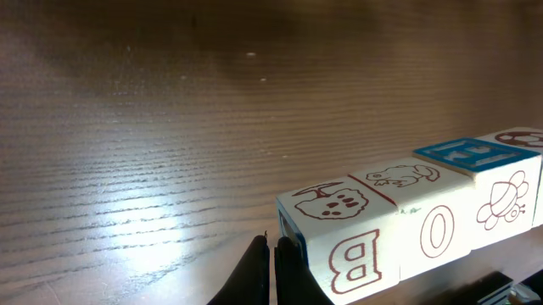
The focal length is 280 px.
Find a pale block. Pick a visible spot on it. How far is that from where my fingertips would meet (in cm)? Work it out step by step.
Where the fingertips would meet: pixel (271, 250), depth ≈ 9.5 cm
Pale block: pixel (338, 219), depth ≈ 8.2 cm
Forward = object depth - fingertip depth = 8.2 - 9.5 = -1.3 cm
Right of the fingertips ≈ 2.0 cm
Down from the fingertips ≈ -1.4 cm
Distance = √(forward² + right² + down²) = √((-1.3)² + 2.0² + (-1.4)²) = 2.8 cm
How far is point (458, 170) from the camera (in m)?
0.10
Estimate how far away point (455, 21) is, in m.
0.24
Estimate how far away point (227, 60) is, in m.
0.17
